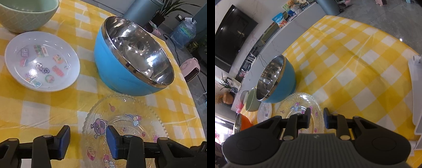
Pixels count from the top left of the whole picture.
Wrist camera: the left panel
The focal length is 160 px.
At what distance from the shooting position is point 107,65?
193mm

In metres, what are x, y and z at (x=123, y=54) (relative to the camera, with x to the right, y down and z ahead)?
(0.032, -0.046, 0.248)

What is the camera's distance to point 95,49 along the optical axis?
0.209 metres

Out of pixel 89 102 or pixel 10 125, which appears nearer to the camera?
pixel 10 125

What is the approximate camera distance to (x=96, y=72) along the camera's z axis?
0.806 feet

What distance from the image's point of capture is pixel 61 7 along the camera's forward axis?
305 mm

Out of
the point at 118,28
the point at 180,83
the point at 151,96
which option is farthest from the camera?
the point at 180,83

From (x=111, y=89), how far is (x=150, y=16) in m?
1.447

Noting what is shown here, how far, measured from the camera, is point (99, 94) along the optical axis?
225mm

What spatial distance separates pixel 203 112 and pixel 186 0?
57.52 inches

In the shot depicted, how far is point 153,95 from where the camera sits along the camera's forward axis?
29.9cm

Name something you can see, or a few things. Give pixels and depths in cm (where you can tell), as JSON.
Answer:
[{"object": "glass plate", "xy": [127, 120]}, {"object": "white plate", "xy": [42, 61], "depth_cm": 19.8}, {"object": "green bowl", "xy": [24, 7], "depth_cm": 21.5}, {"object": "blue bowl", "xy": [131, 56], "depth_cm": 25.3}]

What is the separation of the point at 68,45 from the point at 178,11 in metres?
2.266

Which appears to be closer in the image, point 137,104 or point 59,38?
point 59,38

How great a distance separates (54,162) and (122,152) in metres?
0.083

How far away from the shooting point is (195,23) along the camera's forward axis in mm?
1907

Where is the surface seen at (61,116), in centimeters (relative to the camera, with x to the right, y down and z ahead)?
(-4.7, 3.7, 17.4)

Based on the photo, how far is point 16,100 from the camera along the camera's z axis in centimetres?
15.4
